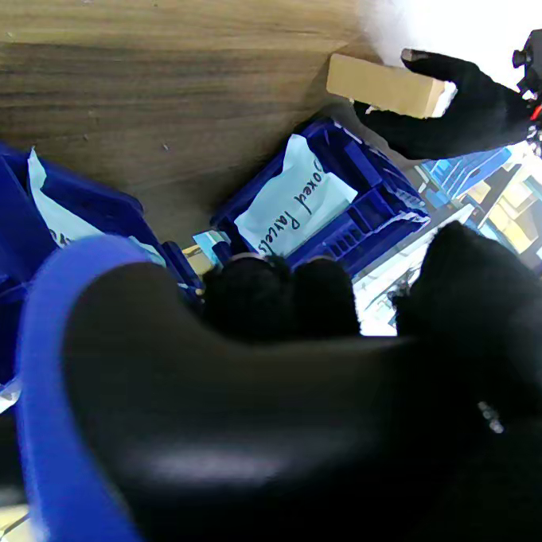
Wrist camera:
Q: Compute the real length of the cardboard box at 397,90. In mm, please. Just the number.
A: 119
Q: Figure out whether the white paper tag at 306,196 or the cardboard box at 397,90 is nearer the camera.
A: cardboard box
